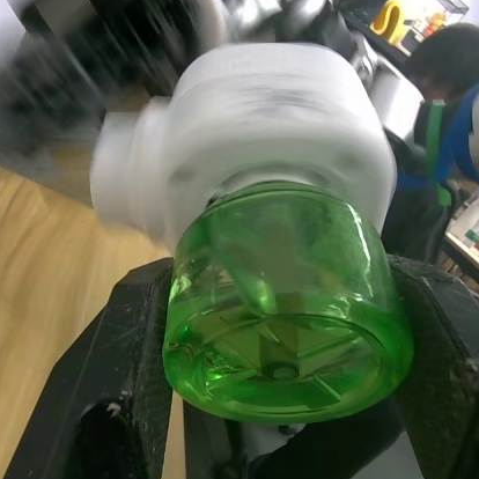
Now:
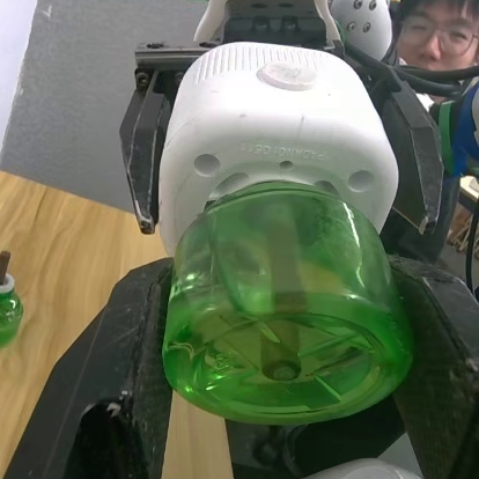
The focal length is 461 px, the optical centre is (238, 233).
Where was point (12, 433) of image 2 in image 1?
out of view
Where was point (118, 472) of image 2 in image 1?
on the gripper
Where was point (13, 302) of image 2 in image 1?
out of view
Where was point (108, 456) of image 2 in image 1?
on the gripper
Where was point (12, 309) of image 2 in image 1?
out of view
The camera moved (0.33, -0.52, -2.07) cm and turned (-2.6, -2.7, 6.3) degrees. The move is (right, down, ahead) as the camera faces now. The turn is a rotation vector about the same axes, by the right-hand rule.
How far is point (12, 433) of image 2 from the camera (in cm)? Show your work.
Match in image 1: out of view, so can't triangulate
Depth ≈ 28.8 cm
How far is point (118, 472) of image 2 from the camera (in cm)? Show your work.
Match in image 1: it moves with the camera, so can't triangulate
Depth ≈ 6.2 cm
